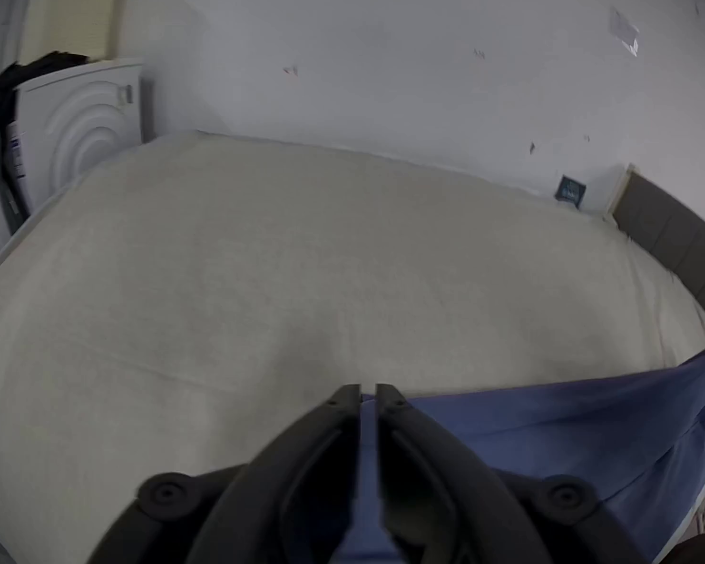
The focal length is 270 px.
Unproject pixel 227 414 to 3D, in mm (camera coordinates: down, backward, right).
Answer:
(106, -186, -100)

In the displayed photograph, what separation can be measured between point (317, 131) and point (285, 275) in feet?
2.58

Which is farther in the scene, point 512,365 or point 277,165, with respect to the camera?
point 277,165

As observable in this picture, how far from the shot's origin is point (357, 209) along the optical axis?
18.52 inches

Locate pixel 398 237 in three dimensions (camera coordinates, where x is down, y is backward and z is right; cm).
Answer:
(-7.1, -41.8, 7.3)

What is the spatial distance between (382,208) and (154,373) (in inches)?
17.24

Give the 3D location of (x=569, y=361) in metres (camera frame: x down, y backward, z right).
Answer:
(0.107, -0.265, 0.278)

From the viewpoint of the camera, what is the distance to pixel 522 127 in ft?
2.66

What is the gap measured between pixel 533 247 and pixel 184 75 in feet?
4.25

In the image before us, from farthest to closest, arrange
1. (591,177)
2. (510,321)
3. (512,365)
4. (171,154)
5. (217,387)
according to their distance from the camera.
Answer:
(591,177) > (171,154) > (510,321) > (512,365) > (217,387)

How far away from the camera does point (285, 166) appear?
1.949ft

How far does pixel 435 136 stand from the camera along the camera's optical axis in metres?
0.88

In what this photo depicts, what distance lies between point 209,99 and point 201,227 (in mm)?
815

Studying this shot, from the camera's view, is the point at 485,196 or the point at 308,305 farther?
the point at 485,196

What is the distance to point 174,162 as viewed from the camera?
1.797ft

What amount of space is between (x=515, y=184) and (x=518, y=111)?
1.053 ft

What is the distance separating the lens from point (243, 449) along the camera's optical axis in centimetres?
16.9

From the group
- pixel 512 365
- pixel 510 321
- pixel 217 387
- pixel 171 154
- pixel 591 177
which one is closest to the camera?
pixel 217 387

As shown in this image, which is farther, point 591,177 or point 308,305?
point 591,177

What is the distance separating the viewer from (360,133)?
88.6 cm

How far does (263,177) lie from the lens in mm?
527

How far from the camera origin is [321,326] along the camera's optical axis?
268 millimetres

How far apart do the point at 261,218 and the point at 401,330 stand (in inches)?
10.70
